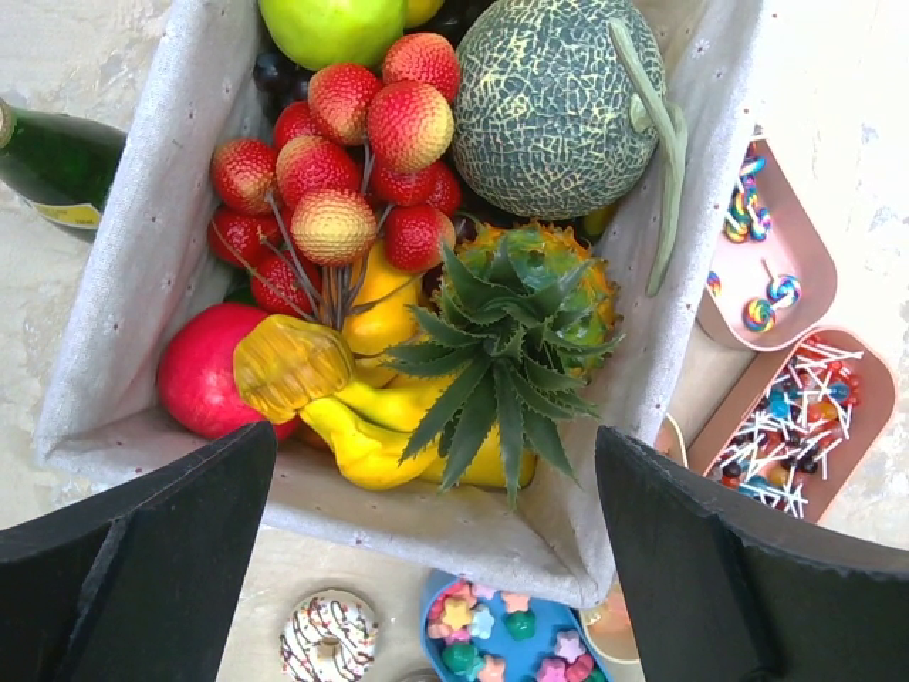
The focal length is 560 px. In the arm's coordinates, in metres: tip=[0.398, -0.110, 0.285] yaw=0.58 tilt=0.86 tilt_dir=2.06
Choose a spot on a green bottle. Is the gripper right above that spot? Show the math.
Green bottle: at (58, 157)
Spot straight below the gripper: (421, 411)
Offset right in the picture ≈ -0.167 m
Offset up in the picture ≈ 0.113 m
Picture right, in the arm's axes = (cos(yaw), sin(yaw)) = (cos(0.58), sin(0.58)) = (0.836, 0.548)
Picture up, in the arm's axes = (-sin(yaw), cos(yaw)) = (-0.548, 0.836)
Move = offset right * picture right + offset up * picture up = -0.167 * (0.836, 0.548) + 0.113 * (-0.548, 0.836) = (-0.202, 0.003) m
Goal = tip + move = (0.398, -0.110) + (-0.202, 0.003) = (0.196, -0.107) m
Distance to move = sqrt((-0.202)^2 + 0.003^2) = 0.202 m
Lined up (within 0.02 m)? 0.202 >= 0.02, so no
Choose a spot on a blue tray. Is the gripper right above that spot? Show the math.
Blue tray: at (521, 657)
Spot straight below the gripper: (421, 411)
Offset right in the picture ≈ 0.088 m
Offset up in the picture ≈ -0.212 m
Picture right, in the arm's axes = (cos(yaw), sin(yaw)) = (cos(0.58), sin(0.58)) = (0.836, 0.548)
Picture up, in the arm's axes = (-sin(yaw), cos(yaw)) = (-0.548, 0.836)
Move = offset right * picture right + offset up * picture up = 0.088 * (0.836, 0.548) + (-0.212) * (-0.548, 0.836) = (0.190, -0.129) m
Goal = tip + move = (0.398, -0.110) + (0.190, -0.129) = (0.588, -0.239) m
Distance to move = sqrt(0.190^2 + (-0.129)^2) = 0.230 m
Lined up (within 0.02 m)? 0.230 >= 0.02, so no
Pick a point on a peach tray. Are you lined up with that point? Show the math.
Peach tray: at (875, 394)
Spot straight below the gripper: (421, 411)
Offset right in the picture ≈ 0.368 m
Offset up in the picture ≈ -0.011 m (as if seen from straight overhead; perspective puts the point's pixel above the landing spot)
Picture right, in the arm's axes = (cos(yaw), sin(yaw)) = (cos(0.58), sin(0.58)) = (0.836, 0.548)
Picture up, in the arm's axes = (-sin(yaw), cos(yaw)) = (-0.548, 0.836)
Move = offset right * picture right + offset up * picture up = 0.368 * (0.836, 0.548) + (-0.011) * (-0.548, 0.836) = (0.314, 0.192) m
Goal = tip + move = (0.398, -0.110) + (0.314, 0.192) = (0.712, 0.082) m
Distance to move = sqrt(0.314^2 + 0.192^2) = 0.368 m
Lined up (within 0.02 m)? 0.368 >= 0.02, so no
